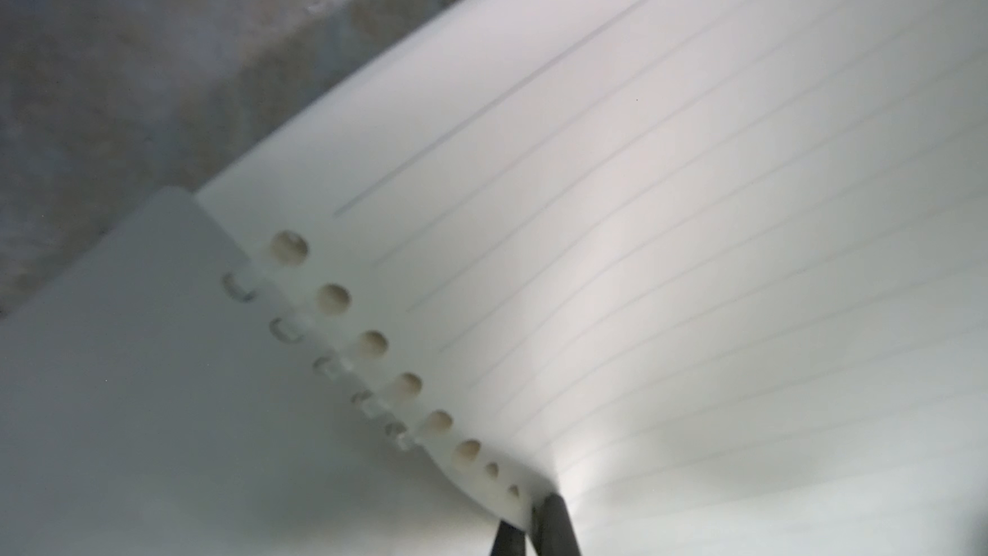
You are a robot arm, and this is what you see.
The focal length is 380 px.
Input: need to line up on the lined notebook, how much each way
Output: Roughly 0.025 meters right and 0.062 meters up.
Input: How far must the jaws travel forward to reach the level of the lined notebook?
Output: Around 0.007 meters forward.
